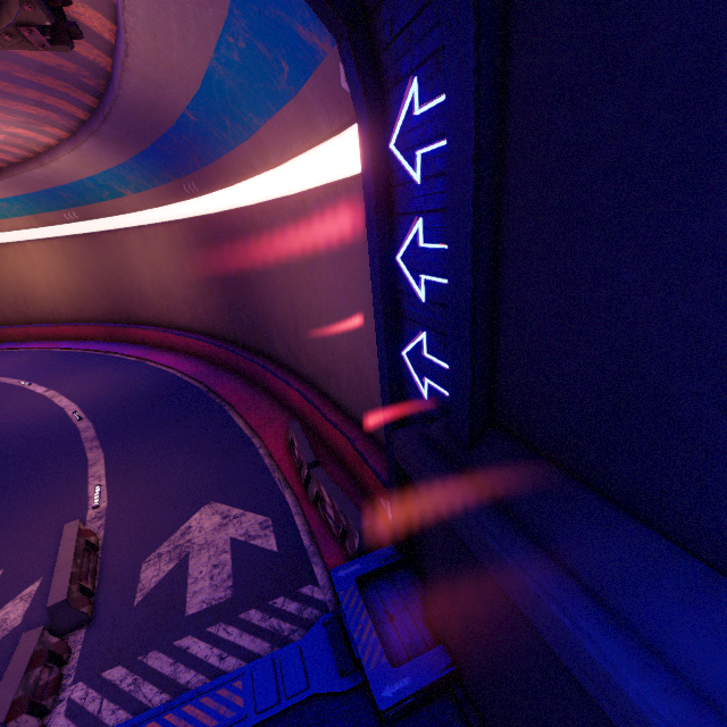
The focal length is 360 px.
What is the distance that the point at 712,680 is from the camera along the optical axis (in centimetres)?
211

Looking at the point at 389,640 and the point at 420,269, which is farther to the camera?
the point at 389,640

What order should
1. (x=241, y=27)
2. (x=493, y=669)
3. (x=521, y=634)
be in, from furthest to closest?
1. (x=241, y=27)
2. (x=493, y=669)
3. (x=521, y=634)

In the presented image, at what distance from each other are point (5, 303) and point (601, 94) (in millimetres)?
41453

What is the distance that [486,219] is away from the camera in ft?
10.8

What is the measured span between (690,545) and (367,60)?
5685 millimetres

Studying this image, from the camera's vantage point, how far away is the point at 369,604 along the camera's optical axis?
6.86 m

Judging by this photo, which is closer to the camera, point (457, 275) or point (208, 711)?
point (457, 275)

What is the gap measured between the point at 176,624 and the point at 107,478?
6640 mm

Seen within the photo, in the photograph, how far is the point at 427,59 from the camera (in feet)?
12.1

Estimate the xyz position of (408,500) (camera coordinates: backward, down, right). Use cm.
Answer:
(-699, 263, 86)

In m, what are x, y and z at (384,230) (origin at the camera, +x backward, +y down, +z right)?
(-5.16, -1.89, 0.30)

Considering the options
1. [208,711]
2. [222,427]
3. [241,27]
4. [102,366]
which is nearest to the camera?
[208,711]

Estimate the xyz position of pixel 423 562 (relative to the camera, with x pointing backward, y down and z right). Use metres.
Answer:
(-6.98, 3.83, 1.14)

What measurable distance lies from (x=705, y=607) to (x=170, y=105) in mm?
14603

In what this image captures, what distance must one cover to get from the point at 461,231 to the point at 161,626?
8790 millimetres

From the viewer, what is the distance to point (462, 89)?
2994 millimetres

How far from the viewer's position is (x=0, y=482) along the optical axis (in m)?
12.1

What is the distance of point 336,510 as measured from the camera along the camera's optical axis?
8.39 metres

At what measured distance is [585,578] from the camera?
9.15 feet

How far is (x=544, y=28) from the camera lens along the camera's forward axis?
2.54 meters

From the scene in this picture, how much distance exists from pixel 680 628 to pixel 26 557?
1272cm

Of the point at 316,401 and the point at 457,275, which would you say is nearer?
the point at 457,275
